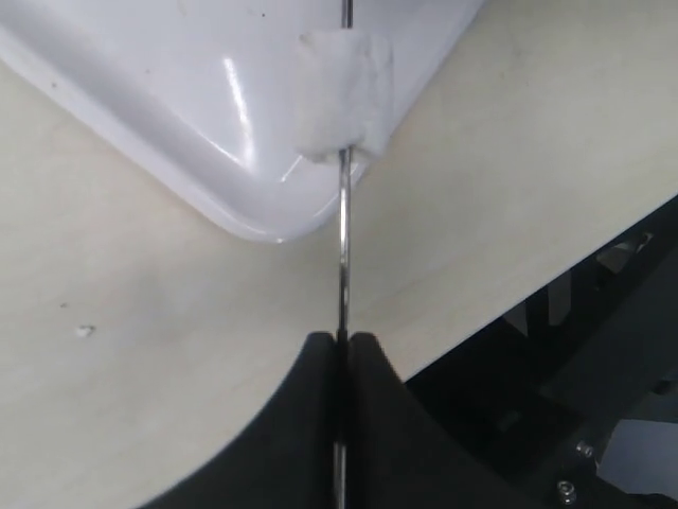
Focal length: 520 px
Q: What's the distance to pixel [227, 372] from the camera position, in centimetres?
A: 18.4 centimetres
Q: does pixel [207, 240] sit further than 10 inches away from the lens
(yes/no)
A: No
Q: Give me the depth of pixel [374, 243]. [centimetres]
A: 21.2 centimetres
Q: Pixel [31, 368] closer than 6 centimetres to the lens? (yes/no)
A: No
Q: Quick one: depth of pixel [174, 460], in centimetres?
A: 17.8 centimetres
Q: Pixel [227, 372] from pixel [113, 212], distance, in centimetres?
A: 6.8 centimetres
